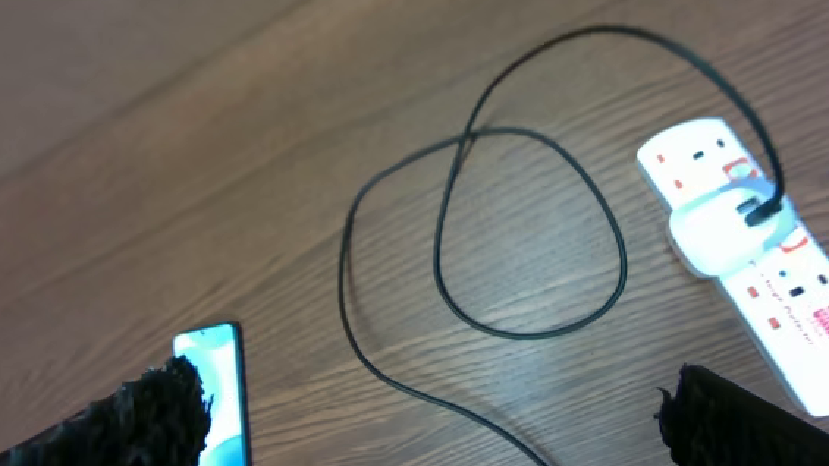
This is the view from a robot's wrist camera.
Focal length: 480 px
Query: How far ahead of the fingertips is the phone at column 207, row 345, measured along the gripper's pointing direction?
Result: Approximately 11.1in
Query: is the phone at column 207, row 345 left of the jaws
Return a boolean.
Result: True
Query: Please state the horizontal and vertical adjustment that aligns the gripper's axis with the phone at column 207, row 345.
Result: 9.0in to the left, 9.0in down
